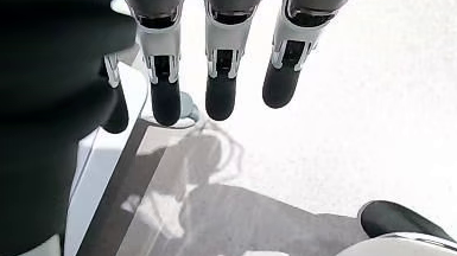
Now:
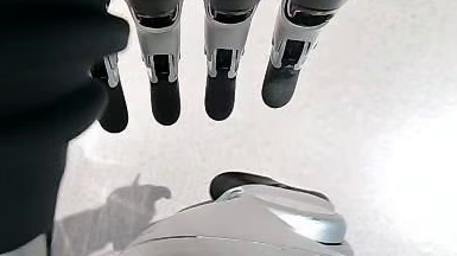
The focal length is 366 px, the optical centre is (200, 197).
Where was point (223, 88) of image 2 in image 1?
on the gripper
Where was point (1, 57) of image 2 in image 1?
on the gripper
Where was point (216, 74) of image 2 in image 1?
on the gripper
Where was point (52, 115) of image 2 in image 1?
on the gripper
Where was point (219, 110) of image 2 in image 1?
on the gripper
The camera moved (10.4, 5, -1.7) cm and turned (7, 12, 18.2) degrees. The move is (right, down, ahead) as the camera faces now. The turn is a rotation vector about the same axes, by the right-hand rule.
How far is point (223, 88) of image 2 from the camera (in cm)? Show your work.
Match in image 1: it moves with the camera, so can't triangulate
Depth ≈ 15.2 cm
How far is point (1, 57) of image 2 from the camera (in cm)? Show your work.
Match in image 1: it moves with the camera, so can't triangulate
Depth ≈ 4.3 cm
